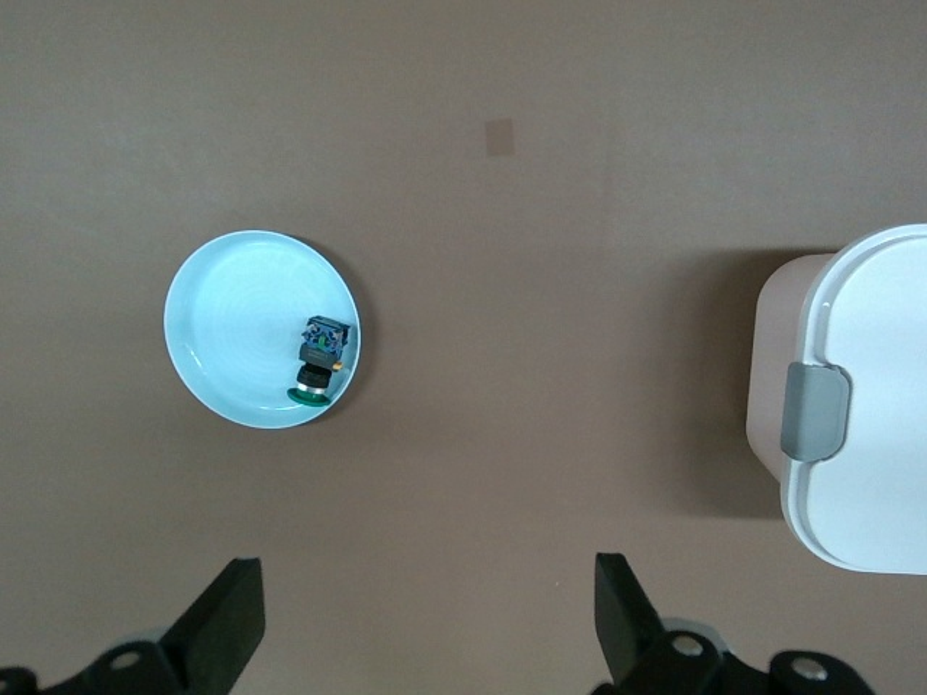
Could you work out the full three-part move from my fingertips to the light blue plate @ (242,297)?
Go 20.1 cm to the left, 8.3 cm up and 36.7 cm forward.
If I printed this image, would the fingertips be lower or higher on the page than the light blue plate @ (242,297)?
The fingertips are lower in the image.
